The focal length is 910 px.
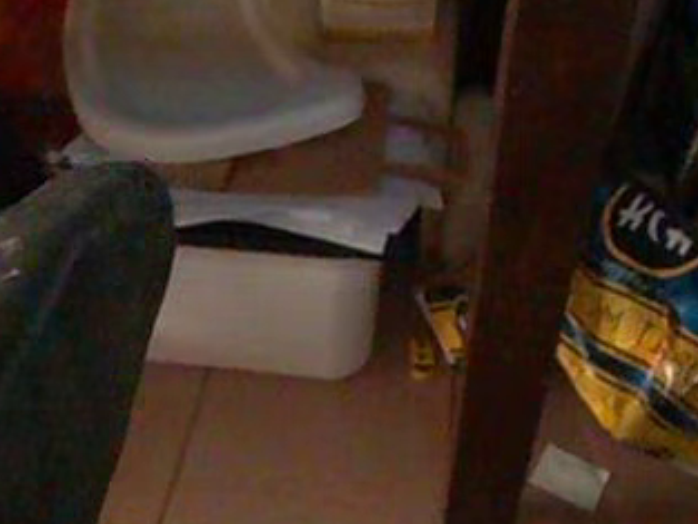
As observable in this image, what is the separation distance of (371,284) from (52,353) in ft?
2.594

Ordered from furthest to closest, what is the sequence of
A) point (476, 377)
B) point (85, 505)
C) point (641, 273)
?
point (641, 273)
point (476, 377)
point (85, 505)

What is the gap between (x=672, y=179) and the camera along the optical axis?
2.947 feet

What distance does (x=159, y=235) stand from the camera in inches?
3.84

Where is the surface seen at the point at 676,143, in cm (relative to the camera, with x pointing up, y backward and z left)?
(12.0, -90.0, -33.4)

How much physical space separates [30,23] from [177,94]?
219 mm

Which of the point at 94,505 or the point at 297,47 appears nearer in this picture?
the point at 94,505

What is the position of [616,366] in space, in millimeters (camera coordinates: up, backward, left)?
(-93, -809, -238)

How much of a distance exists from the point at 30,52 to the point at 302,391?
46.9 centimetres

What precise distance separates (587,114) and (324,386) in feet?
2.086

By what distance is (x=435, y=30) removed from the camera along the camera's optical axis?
3.040 ft

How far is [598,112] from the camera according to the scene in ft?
1.491

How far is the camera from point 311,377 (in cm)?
96.4

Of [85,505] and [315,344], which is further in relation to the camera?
[315,344]

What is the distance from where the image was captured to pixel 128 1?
3.056 ft

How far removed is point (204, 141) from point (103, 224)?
2.488 ft

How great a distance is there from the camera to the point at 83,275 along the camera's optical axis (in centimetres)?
7.7

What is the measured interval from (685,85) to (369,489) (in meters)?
0.523

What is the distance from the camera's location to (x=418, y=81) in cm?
91.2

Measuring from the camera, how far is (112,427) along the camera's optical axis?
0.086 metres

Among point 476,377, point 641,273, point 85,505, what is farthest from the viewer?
point 641,273

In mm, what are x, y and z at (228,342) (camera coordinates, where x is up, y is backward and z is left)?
(-80, -942, 121)

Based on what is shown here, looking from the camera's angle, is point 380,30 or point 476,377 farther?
point 380,30
